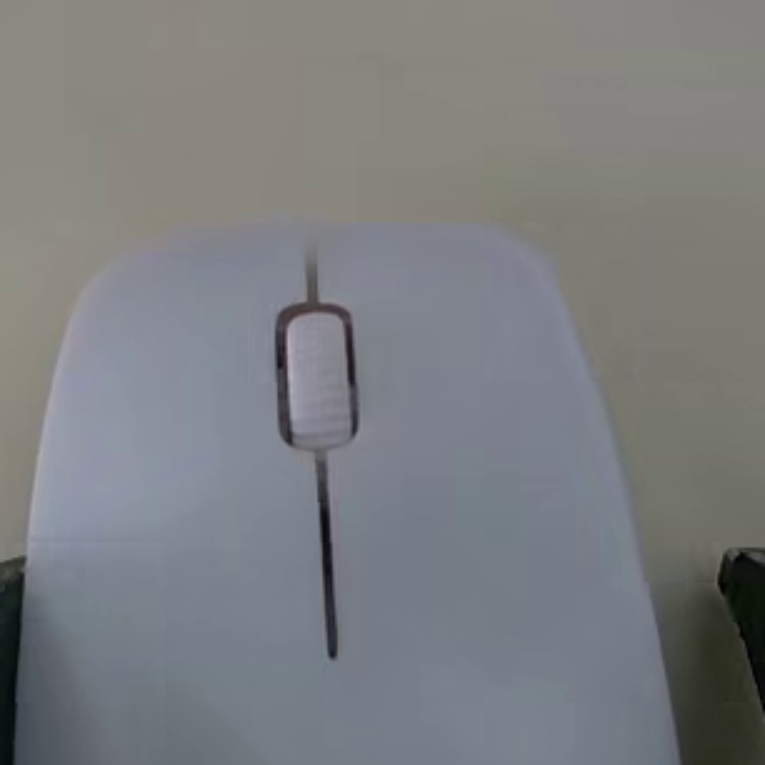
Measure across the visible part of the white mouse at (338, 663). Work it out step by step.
Real size ≈ 5.4 cm
Edges: (23, 663), (661, 663)
Apparent size = 661 − 23 = 638 px
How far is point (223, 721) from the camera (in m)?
0.080
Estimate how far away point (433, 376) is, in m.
0.095
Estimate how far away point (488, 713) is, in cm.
7.9
